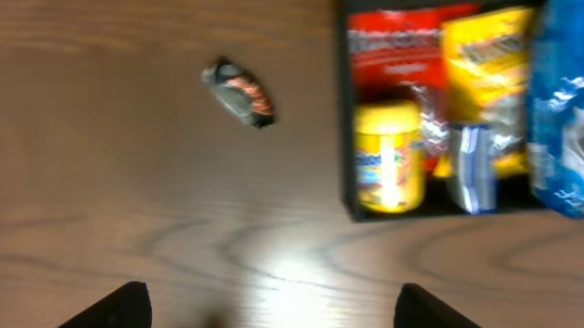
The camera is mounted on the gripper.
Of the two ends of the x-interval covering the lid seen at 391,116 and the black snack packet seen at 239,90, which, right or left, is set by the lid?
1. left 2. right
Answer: 2
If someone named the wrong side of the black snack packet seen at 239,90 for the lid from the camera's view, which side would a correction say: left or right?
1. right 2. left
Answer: 1
